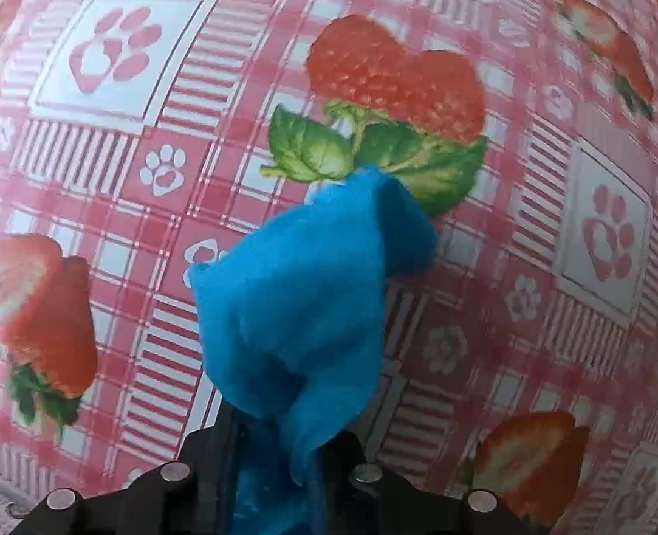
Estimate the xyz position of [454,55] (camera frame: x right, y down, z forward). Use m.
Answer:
(0.057, -0.092, 0.138)

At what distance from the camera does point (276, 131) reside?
129mm

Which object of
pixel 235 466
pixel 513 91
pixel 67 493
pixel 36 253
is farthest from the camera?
pixel 513 91

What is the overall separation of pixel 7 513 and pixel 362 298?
0.19 metres

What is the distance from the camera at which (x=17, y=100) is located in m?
0.12

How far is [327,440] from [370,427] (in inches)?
2.22

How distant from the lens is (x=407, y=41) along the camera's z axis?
136 mm

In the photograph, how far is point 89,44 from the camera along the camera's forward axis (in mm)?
121

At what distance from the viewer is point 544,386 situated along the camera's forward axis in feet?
0.46

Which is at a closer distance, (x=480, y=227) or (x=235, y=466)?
(x=235, y=466)

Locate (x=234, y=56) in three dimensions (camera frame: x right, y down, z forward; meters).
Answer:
(-0.034, -0.084, 0.128)

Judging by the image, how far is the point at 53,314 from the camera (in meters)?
0.12

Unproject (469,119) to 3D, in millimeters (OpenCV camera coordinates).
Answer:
(59, -61, 138)

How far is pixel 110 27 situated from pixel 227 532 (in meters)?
0.19

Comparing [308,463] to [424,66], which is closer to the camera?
[308,463]

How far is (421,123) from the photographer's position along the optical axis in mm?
135

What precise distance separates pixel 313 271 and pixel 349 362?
0.86 inches

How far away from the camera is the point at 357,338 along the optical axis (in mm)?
79

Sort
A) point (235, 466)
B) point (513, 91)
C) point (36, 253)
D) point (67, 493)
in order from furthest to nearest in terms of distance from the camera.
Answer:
point (513, 91), point (36, 253), point (235, 466), point (67, 493)

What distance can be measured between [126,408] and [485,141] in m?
0.18

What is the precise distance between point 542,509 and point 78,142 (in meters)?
0.28

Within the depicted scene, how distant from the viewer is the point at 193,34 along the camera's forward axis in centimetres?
12.6
